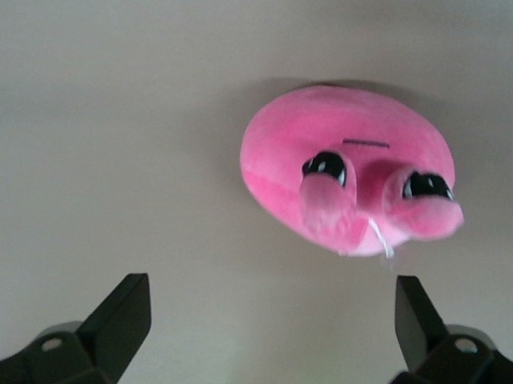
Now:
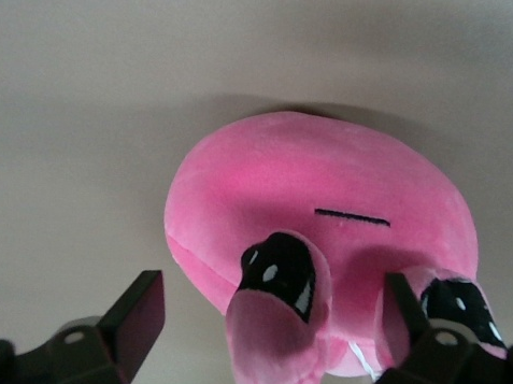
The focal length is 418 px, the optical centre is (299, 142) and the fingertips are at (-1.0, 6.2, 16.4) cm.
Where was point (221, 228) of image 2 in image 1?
[284, 158]
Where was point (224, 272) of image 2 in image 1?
[288, 184]
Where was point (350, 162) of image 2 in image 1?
[362, 112]
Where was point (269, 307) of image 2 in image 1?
[323, 181]
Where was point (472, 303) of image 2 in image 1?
[437, 183]
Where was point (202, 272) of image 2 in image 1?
[272, 190]
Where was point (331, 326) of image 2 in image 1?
[357, 208]
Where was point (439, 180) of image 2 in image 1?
[422, 122]
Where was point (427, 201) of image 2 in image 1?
[413, 133]
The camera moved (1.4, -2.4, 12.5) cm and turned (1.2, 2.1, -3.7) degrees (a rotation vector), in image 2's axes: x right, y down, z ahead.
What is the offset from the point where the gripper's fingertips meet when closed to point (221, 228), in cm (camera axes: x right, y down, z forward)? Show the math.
Match in image 1: (284, 158)
Lens distortion: small
Corrected for the turn = (284, 158) rotated by (-1.2, -2.1, 3.7) degrees = (267, 165)
Parallax in y = 165 - 228 = -63 px
Pixels from centre = 165 - 142 = 23 px
Depth = (focal length * move down - pixels from centre * move ahead) / parallax = (418 * (-2.4) - 23 * 12.5) / (-63) = (-1003.2 - 287.5) / (-63) = -1290.7 / (-63) = 20.5 cm
Right of the camera = (x - centre x) * depth / focal length = (221 - 299) * 20.5 / 418 = -3.8 cm
Down from the camera = (y - centre y) * depth / focal length = (228 - 142) * 20.5 / 418 = 4.2 cm
Offset = (right, down, depth) - fingertips = (-3.8, 4.2, 20.5) - (-1.0, 6.2, 16.4) = (-2.8, -2.0, 4.1) cm
Between the fingers? no
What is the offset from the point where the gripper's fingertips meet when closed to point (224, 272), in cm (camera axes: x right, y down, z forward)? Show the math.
Match in image 1: (288, 184)
Lens distortion: small
Corrected for the turn = (288, 184) rotated by (-1.2, -2.1, 3.7) degrees = (270, 192)
Parallax in y = 192 - 272 = -80 px
Pixels from centre = 192 - 142 = 50 px
Depth = (focal length * move down - pixels from centre * move ahead) / parallax = (418 * (-2.4) - 50 * 12.5) / (-80) = (-1003.2 - 625) / (-80) = -1628.2 / (-80) = 20.4 cm
Right of the camera = (x - centre x) * depth / focal length = (224 - 299) * 20.4 / 418 = -3.7 cm
Down from the camera = (y - centre y) * depth / focal length = (272 - 142) * 20.4 / 418 = 6.3 cm
Offset = (right, down, depth) - fingertips = (-3.7, 6.3, 20.4) - (-1.0, 6.2, 16.4) = (-2.7, 0.1, 4.0) cm
Between the fingers? no
